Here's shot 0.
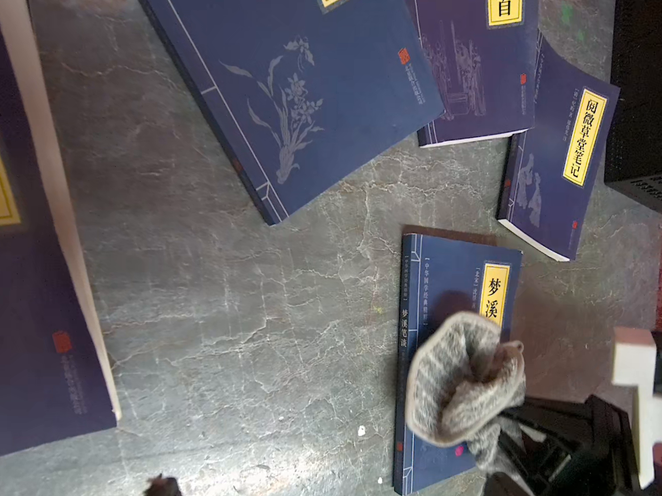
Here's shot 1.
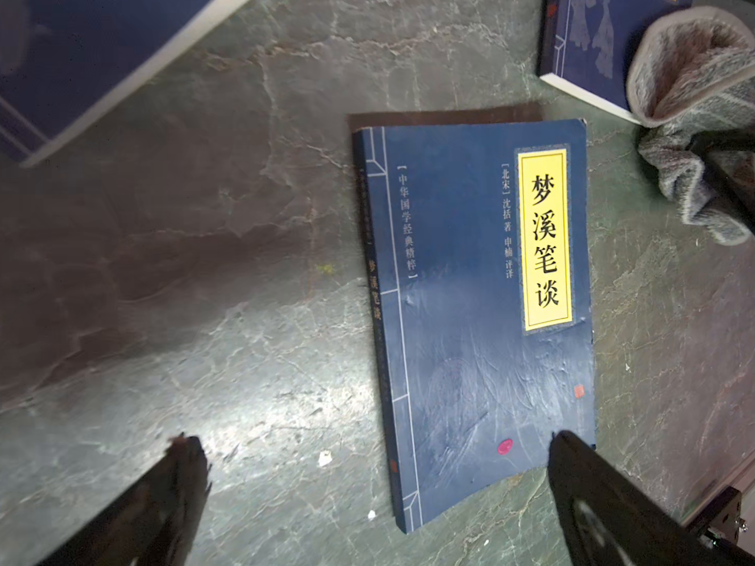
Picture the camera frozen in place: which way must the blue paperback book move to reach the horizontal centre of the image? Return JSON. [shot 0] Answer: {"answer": "left"}
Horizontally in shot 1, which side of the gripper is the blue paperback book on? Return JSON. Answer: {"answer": "left"}
